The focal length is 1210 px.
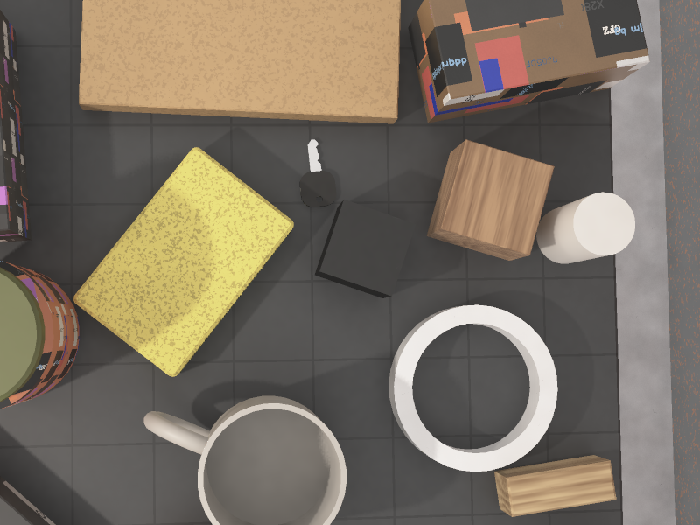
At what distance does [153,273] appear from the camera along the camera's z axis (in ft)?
2.264

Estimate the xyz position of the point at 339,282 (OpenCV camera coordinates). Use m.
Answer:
(-0.006, 0.012, 0.719)

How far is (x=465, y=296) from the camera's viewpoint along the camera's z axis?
0.738 m

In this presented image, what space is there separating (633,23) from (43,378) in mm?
374

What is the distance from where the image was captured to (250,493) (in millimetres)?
715

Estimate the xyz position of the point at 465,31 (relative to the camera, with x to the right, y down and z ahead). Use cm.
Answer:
(6.4, -12.8, 66.8)

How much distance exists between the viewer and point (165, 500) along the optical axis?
714mm

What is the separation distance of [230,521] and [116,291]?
14.5cm

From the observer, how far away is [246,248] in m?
0.696

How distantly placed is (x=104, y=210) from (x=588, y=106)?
0.303m

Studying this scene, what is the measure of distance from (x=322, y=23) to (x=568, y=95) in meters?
0.159

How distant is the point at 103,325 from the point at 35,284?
0.086 meters

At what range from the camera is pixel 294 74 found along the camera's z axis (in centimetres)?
71.4

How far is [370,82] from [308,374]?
0.177 meters

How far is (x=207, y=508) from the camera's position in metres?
0.640

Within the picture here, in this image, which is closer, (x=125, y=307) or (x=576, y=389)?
(x=125, y=307)

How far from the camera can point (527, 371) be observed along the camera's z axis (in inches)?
29.07

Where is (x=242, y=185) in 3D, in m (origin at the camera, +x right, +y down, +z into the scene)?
(-0.062, -0.044, 0.698)

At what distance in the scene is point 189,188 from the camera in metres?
0.695
